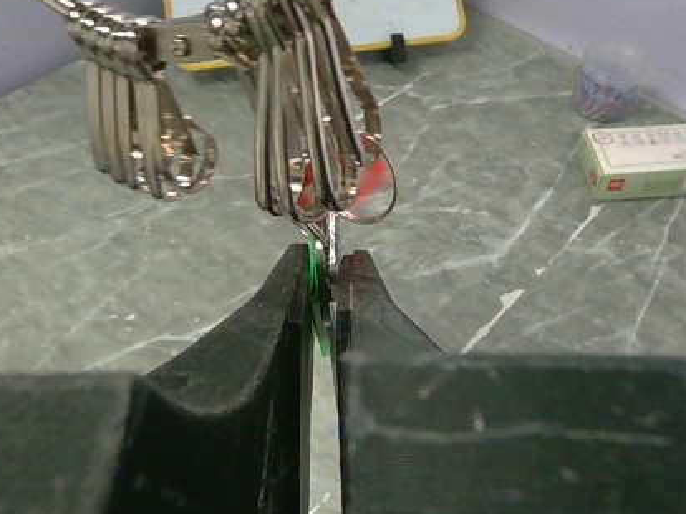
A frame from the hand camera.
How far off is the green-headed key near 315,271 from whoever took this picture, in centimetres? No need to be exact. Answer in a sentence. The camera is separated from the green-headed key near 315,271 by 13cm.
